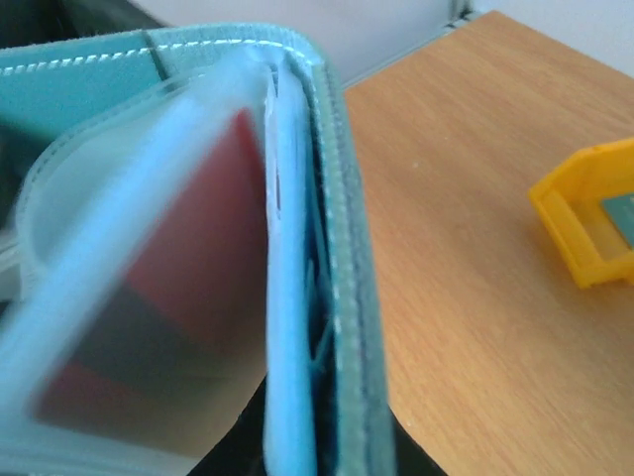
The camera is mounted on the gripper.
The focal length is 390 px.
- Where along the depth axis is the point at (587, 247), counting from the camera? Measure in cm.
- It's 36.6 centimeters away.
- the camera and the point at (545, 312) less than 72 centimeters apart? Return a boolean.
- True
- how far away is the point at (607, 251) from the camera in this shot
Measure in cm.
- 40.1 centimeters or so.
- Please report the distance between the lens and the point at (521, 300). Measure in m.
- 0.397 meters from the camera.
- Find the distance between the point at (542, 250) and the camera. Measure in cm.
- About 41.9 centimeters.
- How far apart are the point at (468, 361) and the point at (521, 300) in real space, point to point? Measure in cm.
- Around 8.6 centimeters, point to point.
